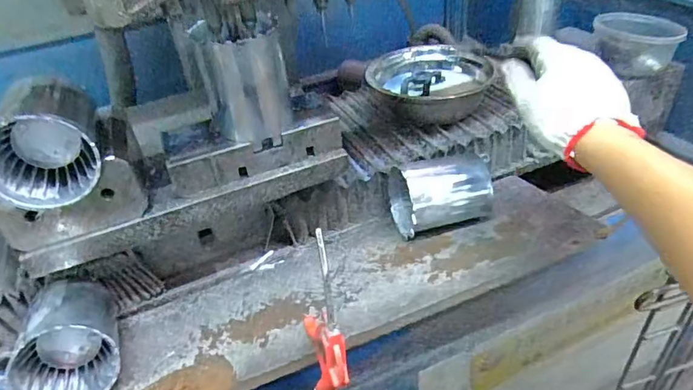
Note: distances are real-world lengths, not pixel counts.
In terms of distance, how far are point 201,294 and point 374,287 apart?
21.8 cm

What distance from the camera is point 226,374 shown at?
1.567 ft

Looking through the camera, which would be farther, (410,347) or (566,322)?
(566,322)

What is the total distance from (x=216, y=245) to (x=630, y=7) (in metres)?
0.852

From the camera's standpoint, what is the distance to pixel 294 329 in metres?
0.516

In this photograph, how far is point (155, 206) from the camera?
1.680ft

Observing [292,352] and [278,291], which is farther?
[278,291]

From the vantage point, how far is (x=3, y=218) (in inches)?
17.39

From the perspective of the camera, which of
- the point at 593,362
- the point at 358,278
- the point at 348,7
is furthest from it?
the point at 348,7

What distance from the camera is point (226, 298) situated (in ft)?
1.910

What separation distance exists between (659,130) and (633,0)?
0.247 m

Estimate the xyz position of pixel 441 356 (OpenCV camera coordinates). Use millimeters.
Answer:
(124, 212, 626)

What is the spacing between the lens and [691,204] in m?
0.346

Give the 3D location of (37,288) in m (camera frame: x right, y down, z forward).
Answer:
(-0.344, 0.104, 0.532)

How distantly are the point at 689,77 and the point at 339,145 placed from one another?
0.677m

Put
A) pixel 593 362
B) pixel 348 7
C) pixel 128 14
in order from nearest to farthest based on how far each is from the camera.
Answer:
pixel 128 14 → pixel 593 362 → pixel 348 7

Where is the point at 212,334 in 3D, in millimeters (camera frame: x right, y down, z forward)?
(-149, 155, 531)

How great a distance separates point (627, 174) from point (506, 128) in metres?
0.312

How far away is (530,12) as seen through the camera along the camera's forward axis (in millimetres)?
876

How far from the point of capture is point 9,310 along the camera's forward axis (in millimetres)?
535

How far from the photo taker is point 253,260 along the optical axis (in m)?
0.635

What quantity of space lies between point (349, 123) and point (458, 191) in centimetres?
22.2

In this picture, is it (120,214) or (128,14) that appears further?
(120,214)
